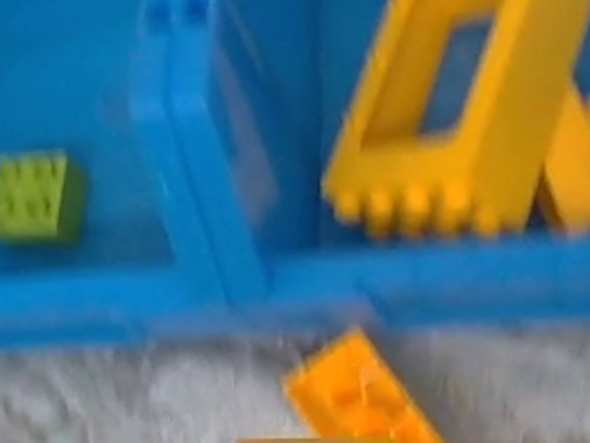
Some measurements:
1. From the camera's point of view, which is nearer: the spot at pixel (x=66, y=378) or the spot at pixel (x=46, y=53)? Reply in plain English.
Looking at the spot at pixel (x=66, y=378) and the spot at pixel (x=46, y=53), what sits nearer the lens is the spot at pixel (x=66, y=378).
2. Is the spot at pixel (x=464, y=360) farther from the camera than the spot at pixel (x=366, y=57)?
No.
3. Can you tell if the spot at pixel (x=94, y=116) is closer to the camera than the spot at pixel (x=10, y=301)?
No.
